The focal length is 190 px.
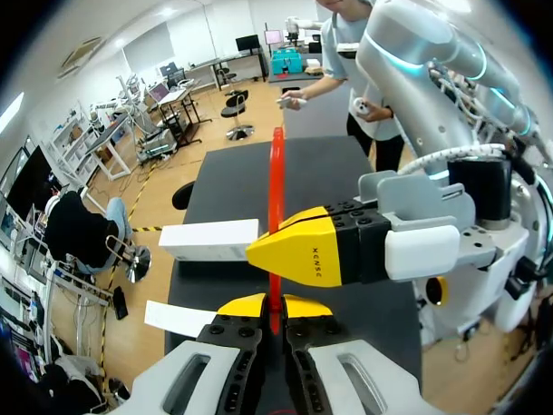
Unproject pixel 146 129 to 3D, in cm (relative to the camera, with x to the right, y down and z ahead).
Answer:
(-189.8, -115.3, 216.7)

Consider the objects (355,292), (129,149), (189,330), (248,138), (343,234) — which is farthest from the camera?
(129,149)

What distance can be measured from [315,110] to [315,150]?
995 millimetres

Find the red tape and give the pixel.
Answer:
[276, 170]

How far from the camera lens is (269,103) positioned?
2.955 meters

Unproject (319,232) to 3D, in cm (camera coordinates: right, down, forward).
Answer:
(1.7, 1.0, 7.3)

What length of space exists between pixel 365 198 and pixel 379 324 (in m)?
0.429

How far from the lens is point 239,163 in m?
0.754

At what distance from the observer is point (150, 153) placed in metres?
2.273

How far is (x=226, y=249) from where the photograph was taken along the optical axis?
44.0 centimetres

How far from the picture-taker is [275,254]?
3.39 inches

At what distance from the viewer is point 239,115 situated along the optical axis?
9.149 ft

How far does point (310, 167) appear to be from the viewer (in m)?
0.690

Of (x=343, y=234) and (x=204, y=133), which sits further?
(x=204, y=133)

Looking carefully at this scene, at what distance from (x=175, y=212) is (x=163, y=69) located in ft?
15.889

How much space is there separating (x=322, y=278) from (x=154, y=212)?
7.106 ft

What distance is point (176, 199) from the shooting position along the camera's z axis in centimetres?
89.9

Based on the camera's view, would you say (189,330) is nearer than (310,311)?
No
